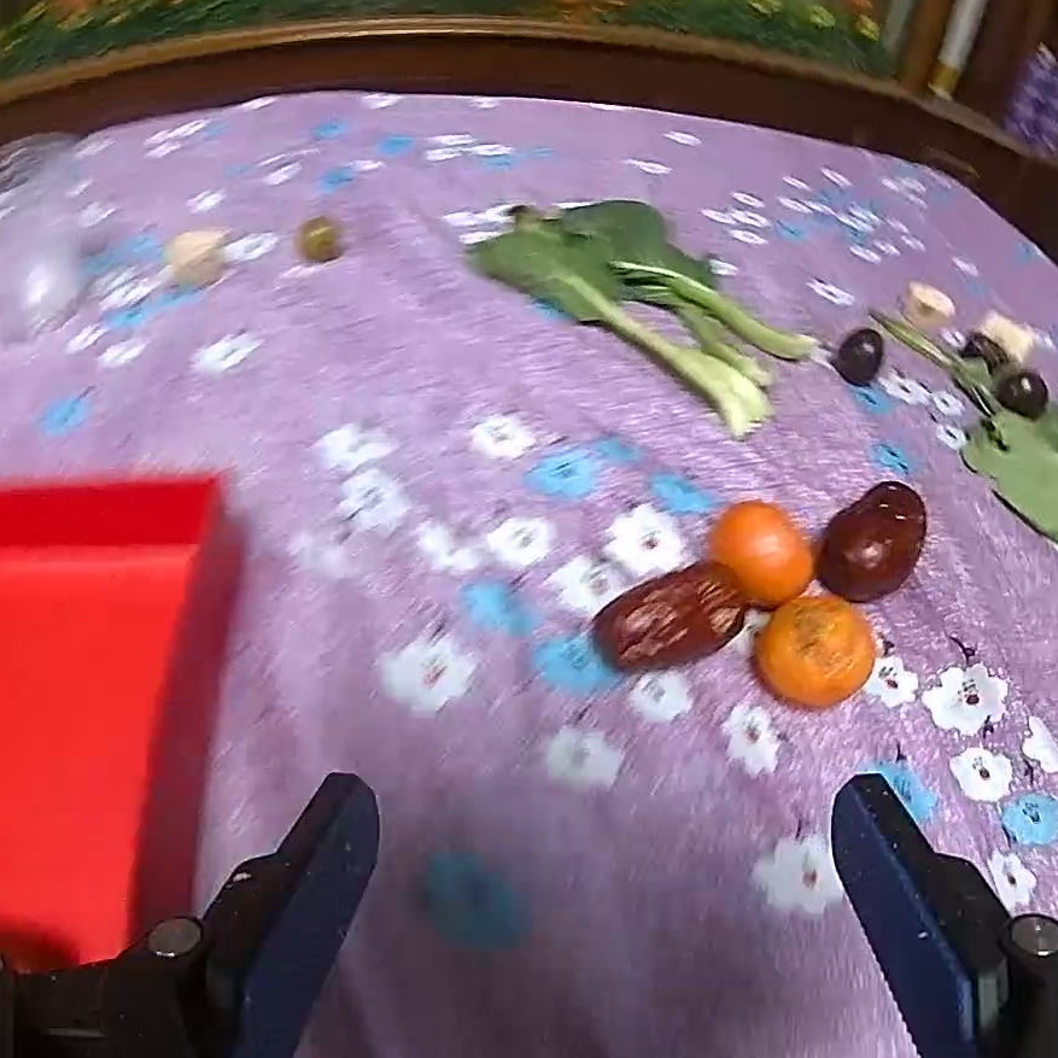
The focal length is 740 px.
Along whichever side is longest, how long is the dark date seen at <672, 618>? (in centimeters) approx. 4.2 centimetres
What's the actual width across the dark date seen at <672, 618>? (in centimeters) approx. 2.4 centimetres
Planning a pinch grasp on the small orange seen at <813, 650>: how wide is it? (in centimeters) approx. 3.2 centimetres
